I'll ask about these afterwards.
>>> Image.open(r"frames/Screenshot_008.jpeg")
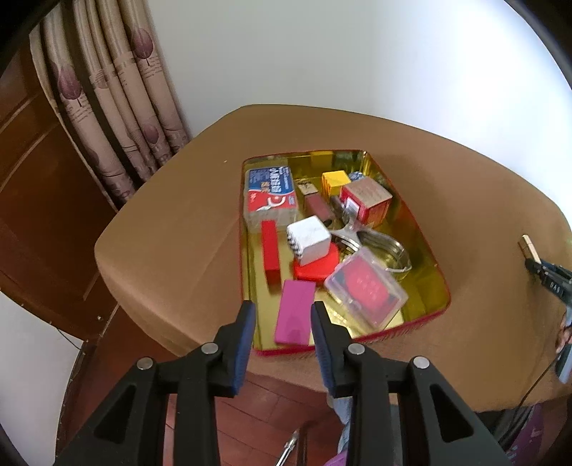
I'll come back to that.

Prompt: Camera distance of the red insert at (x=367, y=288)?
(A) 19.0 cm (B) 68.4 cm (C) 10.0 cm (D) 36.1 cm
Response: A

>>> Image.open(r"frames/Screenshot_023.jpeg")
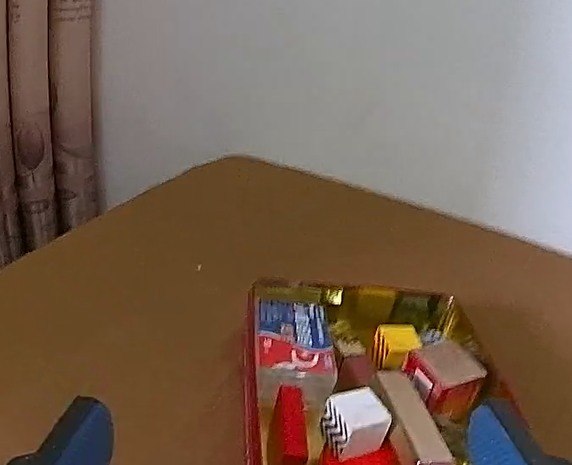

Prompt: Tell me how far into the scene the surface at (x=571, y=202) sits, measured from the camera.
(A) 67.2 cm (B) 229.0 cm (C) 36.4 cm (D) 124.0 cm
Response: A

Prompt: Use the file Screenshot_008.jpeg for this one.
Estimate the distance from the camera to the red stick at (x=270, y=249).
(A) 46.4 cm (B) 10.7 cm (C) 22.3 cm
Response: C

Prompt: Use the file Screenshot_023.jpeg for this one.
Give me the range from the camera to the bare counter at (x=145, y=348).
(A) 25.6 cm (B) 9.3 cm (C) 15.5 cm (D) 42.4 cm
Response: D

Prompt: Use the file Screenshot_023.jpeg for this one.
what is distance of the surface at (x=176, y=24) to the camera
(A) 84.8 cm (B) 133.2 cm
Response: A

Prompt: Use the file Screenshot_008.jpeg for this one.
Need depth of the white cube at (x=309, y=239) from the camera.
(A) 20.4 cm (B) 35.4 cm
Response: A

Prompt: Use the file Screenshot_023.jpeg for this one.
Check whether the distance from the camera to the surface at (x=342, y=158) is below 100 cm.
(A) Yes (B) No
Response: A

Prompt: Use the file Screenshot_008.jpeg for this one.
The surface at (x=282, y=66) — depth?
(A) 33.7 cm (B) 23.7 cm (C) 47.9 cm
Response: C

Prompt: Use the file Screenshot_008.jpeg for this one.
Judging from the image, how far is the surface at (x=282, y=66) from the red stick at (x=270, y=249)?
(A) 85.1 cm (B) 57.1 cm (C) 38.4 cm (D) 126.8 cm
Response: B

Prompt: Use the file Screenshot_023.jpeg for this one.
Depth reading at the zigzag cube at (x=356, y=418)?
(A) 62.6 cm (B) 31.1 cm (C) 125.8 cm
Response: B

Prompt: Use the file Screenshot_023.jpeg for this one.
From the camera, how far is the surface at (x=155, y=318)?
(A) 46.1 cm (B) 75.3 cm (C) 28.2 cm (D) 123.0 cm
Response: A

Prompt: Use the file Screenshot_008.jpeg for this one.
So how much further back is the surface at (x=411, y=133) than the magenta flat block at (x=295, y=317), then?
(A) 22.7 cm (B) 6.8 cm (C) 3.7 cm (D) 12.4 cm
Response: A

